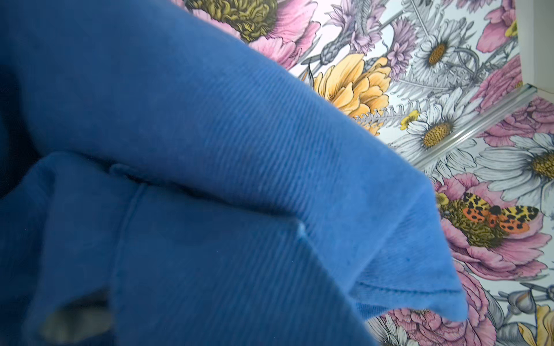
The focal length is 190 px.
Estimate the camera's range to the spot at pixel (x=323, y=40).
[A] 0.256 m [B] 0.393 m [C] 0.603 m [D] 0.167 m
B
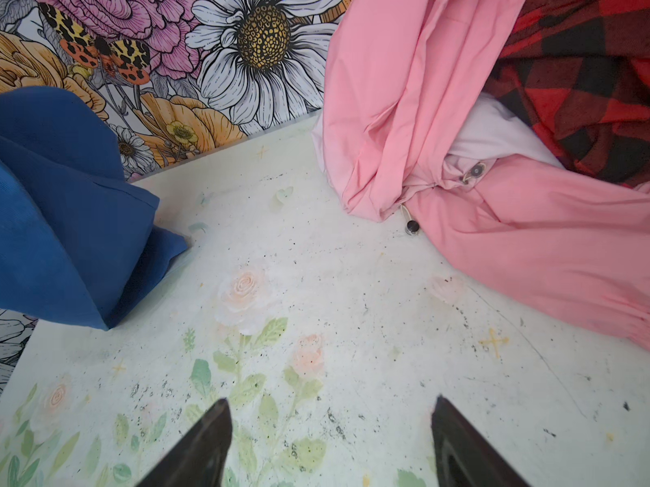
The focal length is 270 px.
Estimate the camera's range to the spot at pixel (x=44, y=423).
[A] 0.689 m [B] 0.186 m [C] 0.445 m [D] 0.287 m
C
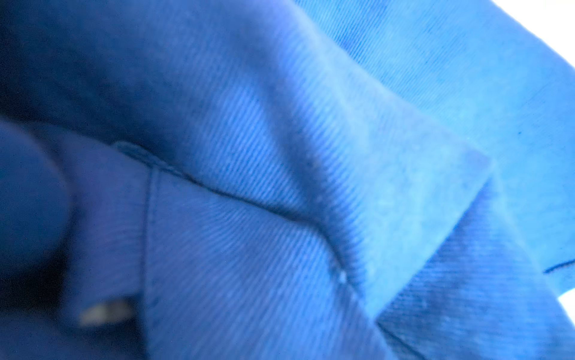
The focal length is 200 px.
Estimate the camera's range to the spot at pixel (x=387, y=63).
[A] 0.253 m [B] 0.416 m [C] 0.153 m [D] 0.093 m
D
